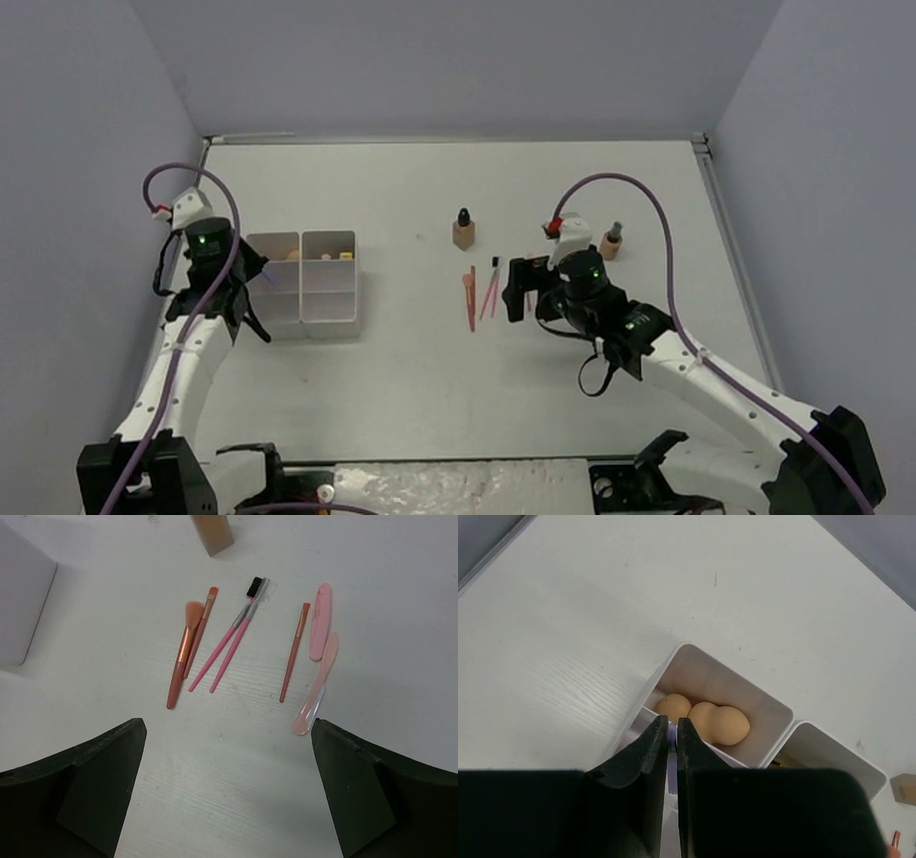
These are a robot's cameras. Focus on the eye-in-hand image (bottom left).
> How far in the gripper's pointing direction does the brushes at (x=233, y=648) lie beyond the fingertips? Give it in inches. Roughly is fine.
5 in
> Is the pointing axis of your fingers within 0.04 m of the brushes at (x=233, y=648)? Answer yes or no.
no
